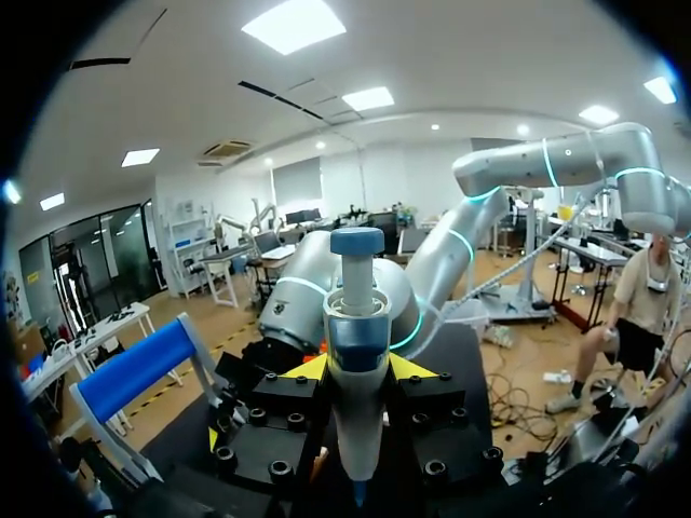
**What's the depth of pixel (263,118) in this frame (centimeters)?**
About 253 cm.

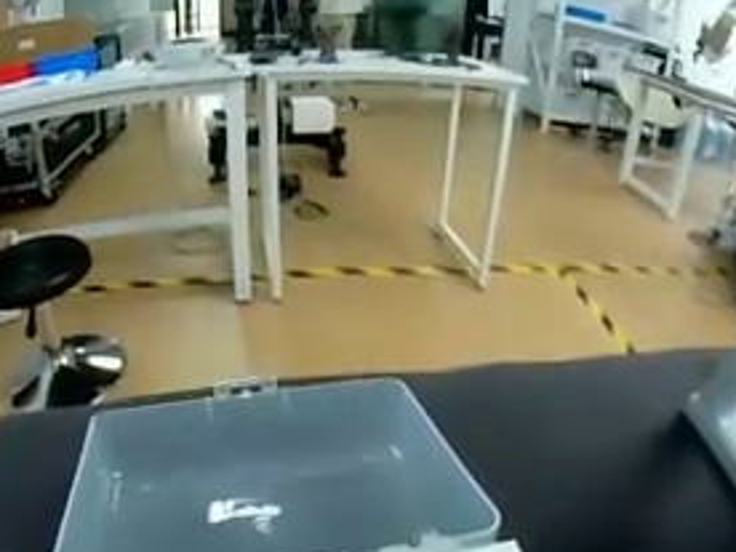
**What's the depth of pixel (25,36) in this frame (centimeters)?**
About 220 cm.

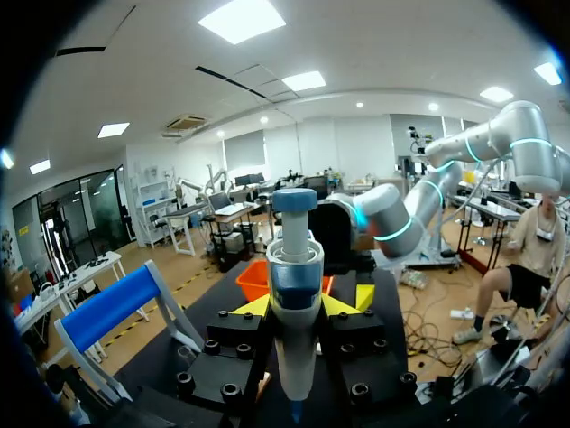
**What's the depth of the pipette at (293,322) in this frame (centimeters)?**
About 10 cm.

